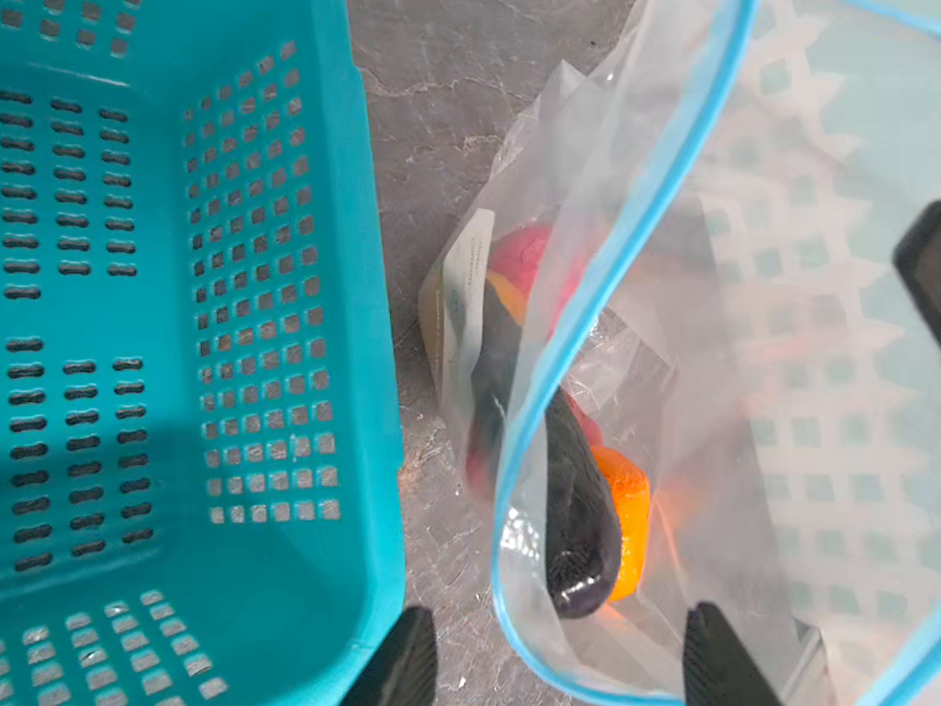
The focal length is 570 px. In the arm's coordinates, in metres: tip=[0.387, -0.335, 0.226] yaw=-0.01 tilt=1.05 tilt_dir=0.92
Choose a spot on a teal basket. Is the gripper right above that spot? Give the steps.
Teal basket: pixel (348, 370)
Spot straight below the gripper: (191, 569)
Offset right in the picture ≈ 0.014 m
Offset up in the picture ≈ 0.061 m
Picture right, in the arm's axes = (cos(yaw), sin(yaw)) = (cos(-0.01), sin(-0.01)) = (1.000, -0.010)
Picture up, in the arm's axes = (-sin(yaw), cos(yaw)) = (0.010, 1.000)
Move = offset right × picture right + offset up × picture up = 0.014 × (1.000, -0.010) + 0.061 × (0.010, 1.000) = (0.015, 0.061) m
Goal = tip + move = (0.387, -0.335) + (0.015, 0.061) = (0.402, -0.274) m
Distance to move = √(0.015² + 0.061²) = 0.063 m
Lined up (within 0.02 m)? 0.063 ≥ 0.02, so no
